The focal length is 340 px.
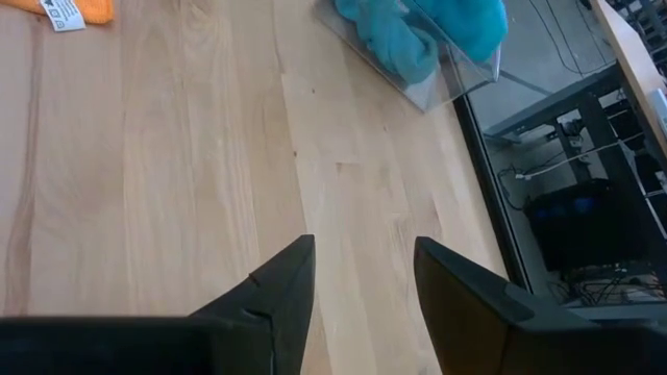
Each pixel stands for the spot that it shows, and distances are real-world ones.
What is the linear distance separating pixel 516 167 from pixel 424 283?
98.94 inches

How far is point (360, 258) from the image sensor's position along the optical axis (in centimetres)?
32.4

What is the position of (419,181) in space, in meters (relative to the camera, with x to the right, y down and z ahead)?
(0.103, -0.009, 0.413)

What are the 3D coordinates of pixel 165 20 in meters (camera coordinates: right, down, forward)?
(-0.147, -0.147, 0.292)

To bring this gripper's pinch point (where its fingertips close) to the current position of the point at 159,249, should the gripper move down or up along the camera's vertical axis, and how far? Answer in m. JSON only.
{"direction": "down", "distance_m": 0.023}

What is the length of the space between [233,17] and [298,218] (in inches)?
8.37

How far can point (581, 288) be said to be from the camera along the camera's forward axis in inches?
83.72

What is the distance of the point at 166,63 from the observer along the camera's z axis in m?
0.279

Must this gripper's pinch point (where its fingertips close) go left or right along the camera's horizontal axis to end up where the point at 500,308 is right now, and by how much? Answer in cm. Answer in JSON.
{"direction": "right", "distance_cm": 2.0}

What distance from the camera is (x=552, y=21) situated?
393.9cm

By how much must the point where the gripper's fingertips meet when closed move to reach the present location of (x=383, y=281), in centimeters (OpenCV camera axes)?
(3.6, 7.2, 22.1)

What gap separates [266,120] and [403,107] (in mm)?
207

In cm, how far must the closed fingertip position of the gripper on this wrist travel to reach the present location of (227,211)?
18.3

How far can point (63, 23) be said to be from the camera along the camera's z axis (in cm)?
24.2

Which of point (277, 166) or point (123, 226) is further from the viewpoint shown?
point (277, 166)

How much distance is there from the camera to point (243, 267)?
0.849 feet

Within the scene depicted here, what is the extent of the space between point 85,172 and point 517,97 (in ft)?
9.913

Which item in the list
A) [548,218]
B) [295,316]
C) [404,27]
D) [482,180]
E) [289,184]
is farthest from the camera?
[548,218]

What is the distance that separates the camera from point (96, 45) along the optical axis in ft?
0.828

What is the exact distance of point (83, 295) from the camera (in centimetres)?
20.0

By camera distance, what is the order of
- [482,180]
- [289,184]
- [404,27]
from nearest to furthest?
[289,184] < [404,27] < [482,180]

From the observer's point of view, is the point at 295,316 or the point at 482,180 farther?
the point at 482,180

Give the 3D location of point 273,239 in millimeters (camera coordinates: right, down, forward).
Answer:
(-50, 41, 280)

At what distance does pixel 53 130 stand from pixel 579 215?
2454 mm

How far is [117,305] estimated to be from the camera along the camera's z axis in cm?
20.7

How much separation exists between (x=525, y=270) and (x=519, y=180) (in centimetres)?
207.4
